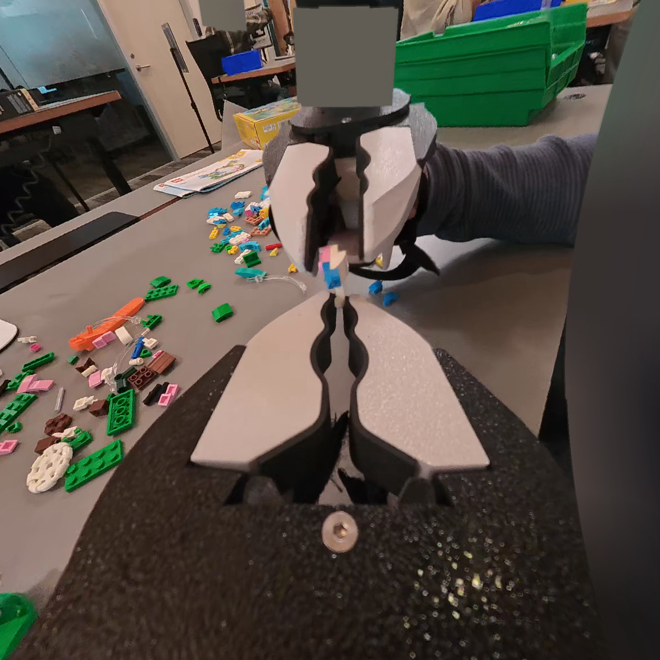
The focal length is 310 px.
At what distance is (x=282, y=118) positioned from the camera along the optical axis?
0.620 metres

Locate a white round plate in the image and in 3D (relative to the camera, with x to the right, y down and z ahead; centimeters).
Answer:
[49, 467], at (-17.8, 8.6, 20.2)

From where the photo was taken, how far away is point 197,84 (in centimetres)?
372.7

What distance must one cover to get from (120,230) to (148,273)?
0.201 m

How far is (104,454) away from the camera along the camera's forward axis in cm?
20.1

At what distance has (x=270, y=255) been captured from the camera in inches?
13.42

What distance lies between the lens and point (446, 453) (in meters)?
0.066

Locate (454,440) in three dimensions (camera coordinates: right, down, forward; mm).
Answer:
(28, 24, 68)

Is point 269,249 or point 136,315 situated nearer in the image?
point 136,315

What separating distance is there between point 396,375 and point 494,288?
201 millimetres

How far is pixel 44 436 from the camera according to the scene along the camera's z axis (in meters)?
0.224

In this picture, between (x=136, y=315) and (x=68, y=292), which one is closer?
(x=136, y=315)

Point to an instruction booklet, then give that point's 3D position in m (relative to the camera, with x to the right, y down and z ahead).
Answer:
(208,176), at (-0.234, -0.301, 0.589)

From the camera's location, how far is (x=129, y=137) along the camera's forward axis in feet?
11.060

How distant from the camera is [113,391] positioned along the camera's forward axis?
23.8cm

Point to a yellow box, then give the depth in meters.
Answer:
[264, 122], 0.610 meters

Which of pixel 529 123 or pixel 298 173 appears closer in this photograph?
pixel 298 173

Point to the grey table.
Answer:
[426,333]

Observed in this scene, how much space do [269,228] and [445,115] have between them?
0.427 meters

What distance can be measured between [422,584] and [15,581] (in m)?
0.226

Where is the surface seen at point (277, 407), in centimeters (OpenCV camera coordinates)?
(-1.3, 1.9, 7.7)
